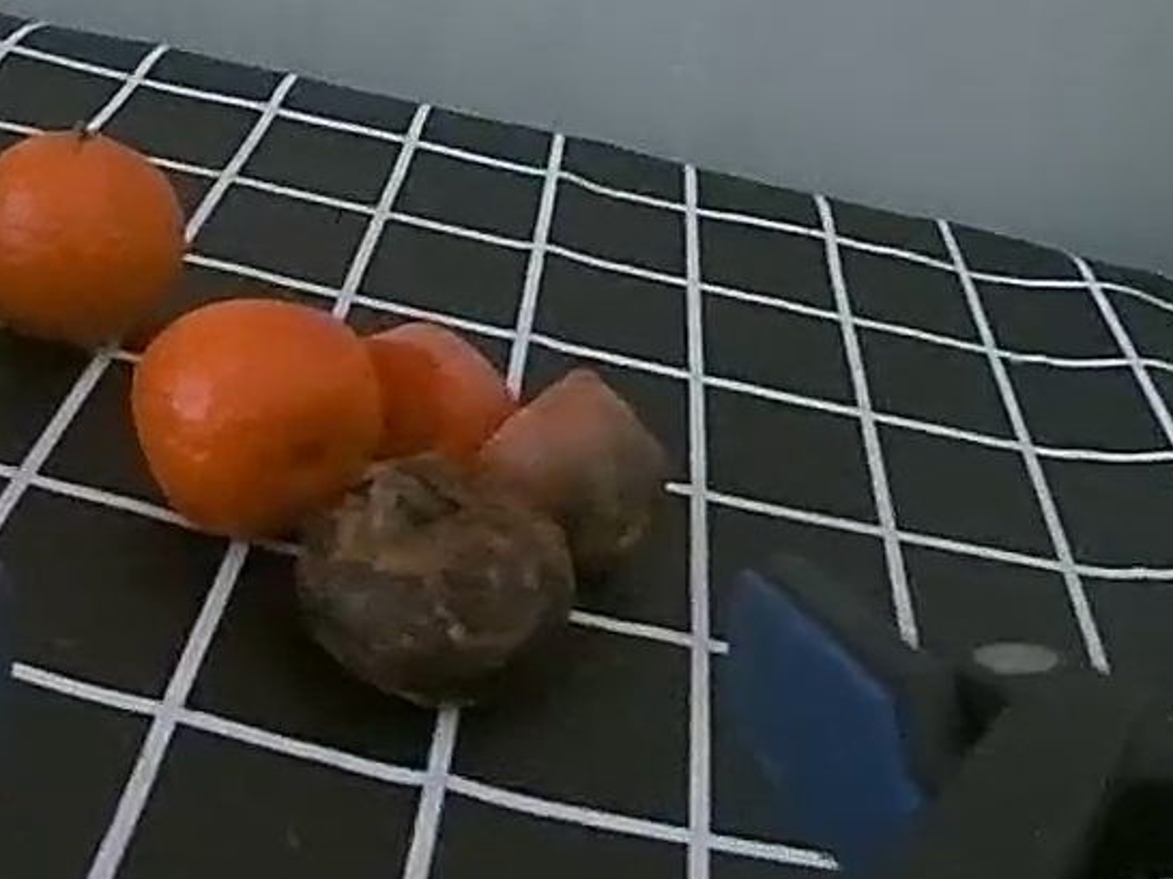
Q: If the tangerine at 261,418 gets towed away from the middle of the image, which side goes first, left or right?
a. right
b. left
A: b. left
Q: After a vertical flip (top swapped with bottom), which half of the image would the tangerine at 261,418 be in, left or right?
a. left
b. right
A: a. left
